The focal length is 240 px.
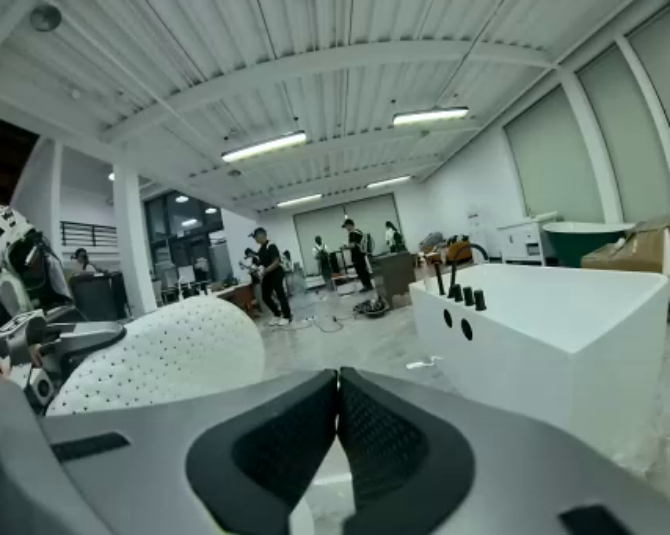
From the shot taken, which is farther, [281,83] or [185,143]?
[185,143]

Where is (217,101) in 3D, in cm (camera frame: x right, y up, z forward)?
(-135.3, 186.7, 218.6)

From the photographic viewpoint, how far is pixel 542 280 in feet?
3.247

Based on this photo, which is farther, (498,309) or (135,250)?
(135,250)

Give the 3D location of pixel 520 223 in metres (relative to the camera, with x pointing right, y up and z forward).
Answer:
(2.959, 0.676, 3.160)

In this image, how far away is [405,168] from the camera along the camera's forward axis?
210.48 inches

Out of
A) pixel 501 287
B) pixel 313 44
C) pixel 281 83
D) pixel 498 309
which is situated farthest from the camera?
pixel 281 83

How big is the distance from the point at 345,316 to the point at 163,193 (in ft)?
18.886

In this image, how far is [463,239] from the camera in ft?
18.699

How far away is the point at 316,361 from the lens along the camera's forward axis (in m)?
2.188

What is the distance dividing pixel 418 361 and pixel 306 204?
4887 millimetres

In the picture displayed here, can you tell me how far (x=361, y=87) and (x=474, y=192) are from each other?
3.787 m

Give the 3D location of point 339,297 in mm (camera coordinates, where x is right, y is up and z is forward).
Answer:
(101, -658, 5192)

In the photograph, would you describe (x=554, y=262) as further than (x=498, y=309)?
Yes

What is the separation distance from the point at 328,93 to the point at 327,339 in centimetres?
303.4

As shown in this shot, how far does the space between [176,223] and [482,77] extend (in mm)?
7110

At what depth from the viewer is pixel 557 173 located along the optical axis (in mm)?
2628

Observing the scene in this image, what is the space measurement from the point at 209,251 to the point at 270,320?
275.2 cm

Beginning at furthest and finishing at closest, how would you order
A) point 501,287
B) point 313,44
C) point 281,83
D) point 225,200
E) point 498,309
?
point 225,200 > point 281,83 > point 313,44 > point 501,287 > point 498,309

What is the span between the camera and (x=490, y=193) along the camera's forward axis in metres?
4.344

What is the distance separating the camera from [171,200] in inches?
213.78

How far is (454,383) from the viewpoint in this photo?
1277 mm

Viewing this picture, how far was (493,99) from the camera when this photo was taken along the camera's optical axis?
9.890 feet
